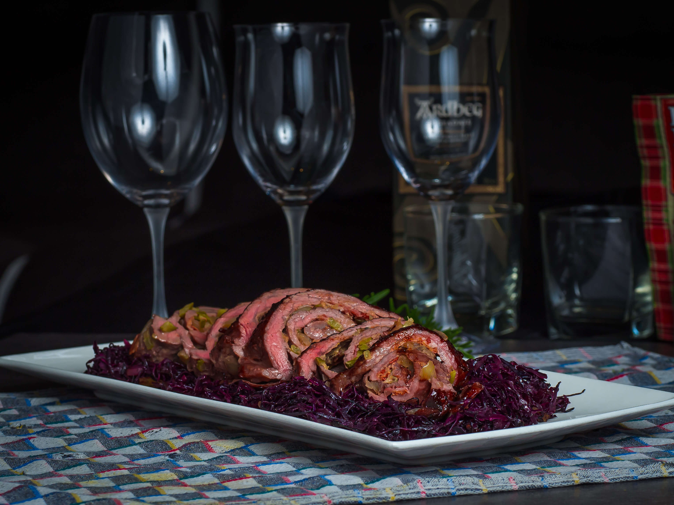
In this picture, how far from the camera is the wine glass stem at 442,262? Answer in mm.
934 mm.
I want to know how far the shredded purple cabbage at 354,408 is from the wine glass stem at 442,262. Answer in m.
About 0.265 m.
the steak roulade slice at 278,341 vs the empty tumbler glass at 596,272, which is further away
The farther one is the empty tumbler glass.
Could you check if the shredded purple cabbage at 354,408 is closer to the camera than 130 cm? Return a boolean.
True
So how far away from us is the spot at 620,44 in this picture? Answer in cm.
Estimated at 126.4 cm.
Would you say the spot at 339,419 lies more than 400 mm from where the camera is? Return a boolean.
True
